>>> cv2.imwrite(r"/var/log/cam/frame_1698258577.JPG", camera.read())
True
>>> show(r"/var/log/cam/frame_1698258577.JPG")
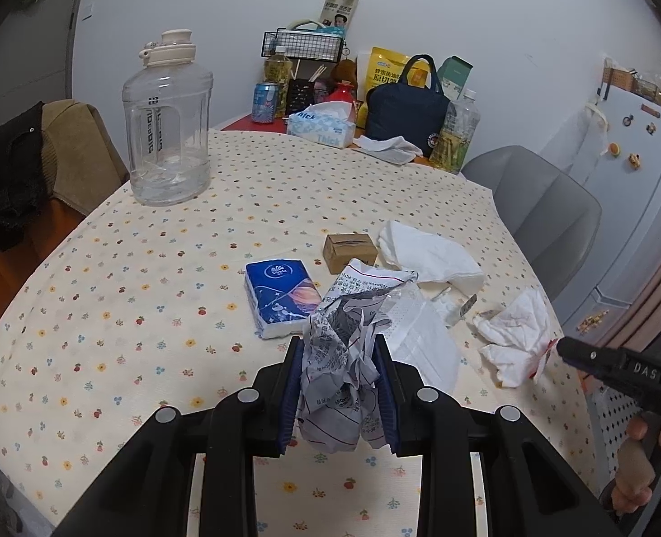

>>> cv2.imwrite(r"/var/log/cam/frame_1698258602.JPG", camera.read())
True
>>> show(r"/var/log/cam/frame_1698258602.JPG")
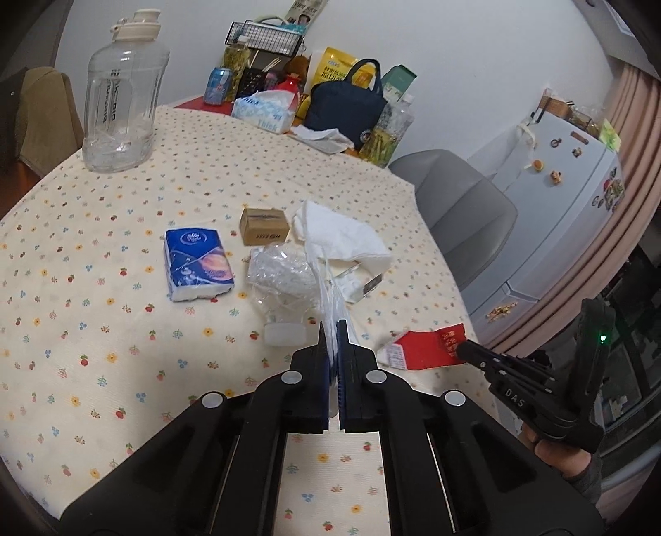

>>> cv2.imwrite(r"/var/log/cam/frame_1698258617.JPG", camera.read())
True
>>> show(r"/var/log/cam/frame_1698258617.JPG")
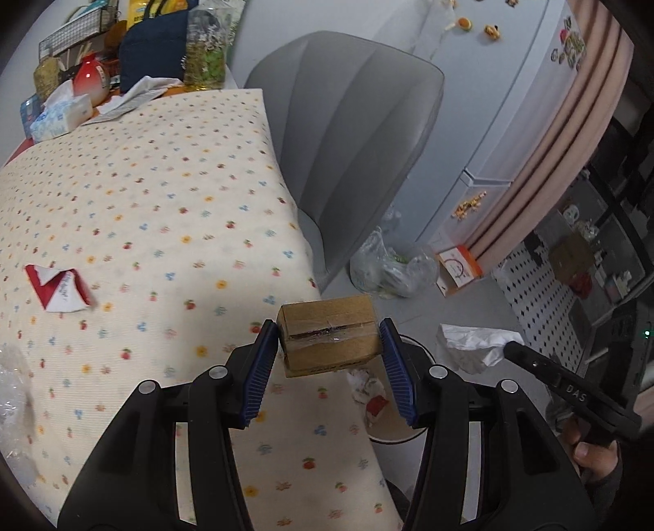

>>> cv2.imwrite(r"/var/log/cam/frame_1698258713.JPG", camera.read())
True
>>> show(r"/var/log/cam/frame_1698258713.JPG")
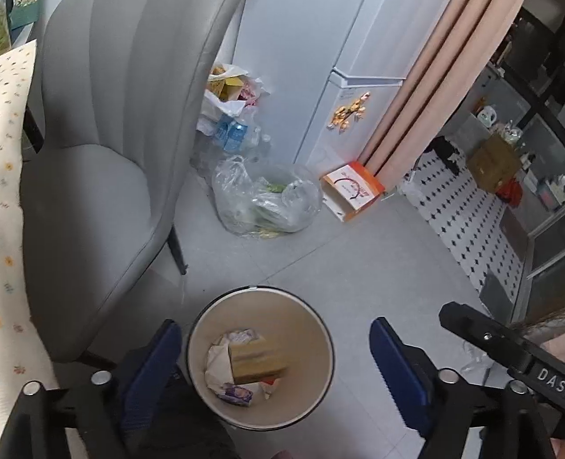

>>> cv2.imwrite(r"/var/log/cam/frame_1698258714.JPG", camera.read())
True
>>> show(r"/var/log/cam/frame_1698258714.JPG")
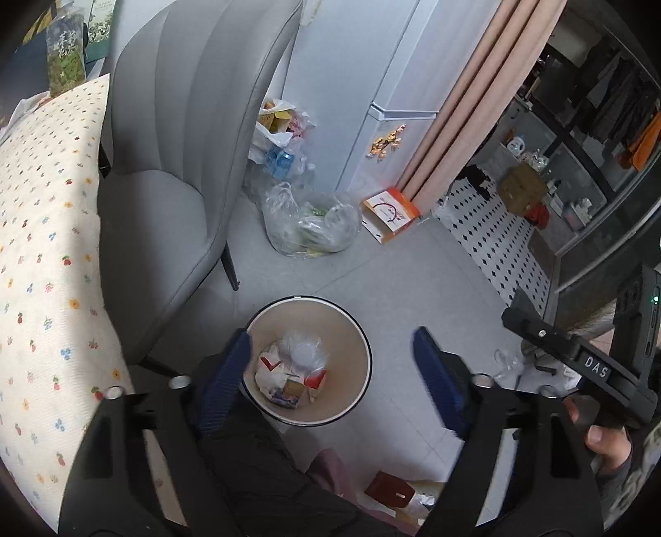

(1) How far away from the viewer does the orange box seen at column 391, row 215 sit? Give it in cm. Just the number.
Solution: 115.8
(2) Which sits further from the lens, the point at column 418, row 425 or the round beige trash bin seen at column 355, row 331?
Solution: point at column 418, row 425
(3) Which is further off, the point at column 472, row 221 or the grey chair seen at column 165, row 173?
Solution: point at column 472, row 221
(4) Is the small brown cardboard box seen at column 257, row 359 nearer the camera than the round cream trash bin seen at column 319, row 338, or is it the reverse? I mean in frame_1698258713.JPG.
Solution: round cream trash bin
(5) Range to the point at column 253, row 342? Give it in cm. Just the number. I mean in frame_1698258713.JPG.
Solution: 61.1
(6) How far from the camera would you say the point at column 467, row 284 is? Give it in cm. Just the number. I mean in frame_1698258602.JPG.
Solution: 63.6
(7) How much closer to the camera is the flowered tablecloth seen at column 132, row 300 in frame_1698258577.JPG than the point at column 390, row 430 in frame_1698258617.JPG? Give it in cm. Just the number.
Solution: 28.6
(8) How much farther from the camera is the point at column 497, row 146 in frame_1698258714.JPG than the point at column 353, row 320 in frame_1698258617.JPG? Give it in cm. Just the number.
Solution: 188.8
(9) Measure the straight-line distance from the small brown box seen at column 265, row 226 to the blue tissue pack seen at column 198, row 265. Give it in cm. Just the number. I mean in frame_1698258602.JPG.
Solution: 8.4
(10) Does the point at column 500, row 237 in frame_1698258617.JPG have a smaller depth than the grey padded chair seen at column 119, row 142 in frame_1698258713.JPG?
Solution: no
